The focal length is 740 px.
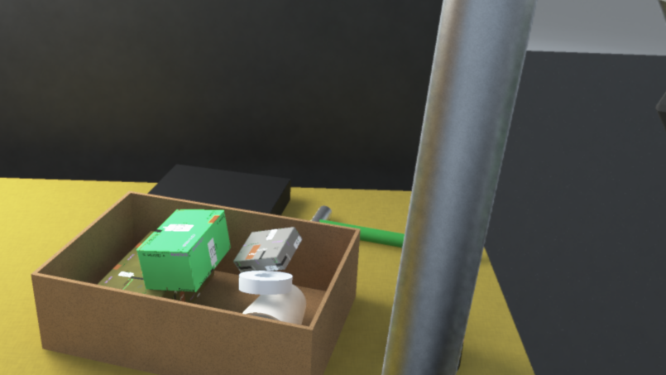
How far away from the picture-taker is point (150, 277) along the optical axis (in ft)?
3.300

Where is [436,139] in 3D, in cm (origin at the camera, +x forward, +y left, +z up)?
(47.0, -6.5, 3.0)

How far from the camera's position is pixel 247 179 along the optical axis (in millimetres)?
1418

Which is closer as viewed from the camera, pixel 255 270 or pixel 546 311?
pixel 255 270

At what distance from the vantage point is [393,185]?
1.644 m

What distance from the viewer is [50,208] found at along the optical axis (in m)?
1.373

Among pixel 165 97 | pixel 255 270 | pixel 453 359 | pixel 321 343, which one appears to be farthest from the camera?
pixel 165 97

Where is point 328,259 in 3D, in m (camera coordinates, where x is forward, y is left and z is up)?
(1.138, 0.008, -0.110)

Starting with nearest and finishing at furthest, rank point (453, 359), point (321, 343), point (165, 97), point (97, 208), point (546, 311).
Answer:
point (453, 359), point (321, 343), point (97, 208), point (165, 97), point (546, 311)

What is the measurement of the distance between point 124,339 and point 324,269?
1.065ft

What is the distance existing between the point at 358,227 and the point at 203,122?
0.462 meters

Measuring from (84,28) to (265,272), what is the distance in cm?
75.0

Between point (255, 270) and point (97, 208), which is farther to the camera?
point (97, 208)

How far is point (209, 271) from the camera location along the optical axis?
1.038 meters

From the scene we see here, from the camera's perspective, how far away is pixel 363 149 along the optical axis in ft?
5.264

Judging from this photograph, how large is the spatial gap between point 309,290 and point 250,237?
14.6cm

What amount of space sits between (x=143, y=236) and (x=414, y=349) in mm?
774

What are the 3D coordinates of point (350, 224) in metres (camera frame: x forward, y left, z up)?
(1.315, -0.031, -0.066)

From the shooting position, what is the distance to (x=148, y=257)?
99.3 cm

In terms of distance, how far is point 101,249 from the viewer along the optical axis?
111.6 centimetres

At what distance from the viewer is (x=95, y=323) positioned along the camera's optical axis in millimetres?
965

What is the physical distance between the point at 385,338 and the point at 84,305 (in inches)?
16.35

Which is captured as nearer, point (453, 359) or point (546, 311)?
point (453, 359)
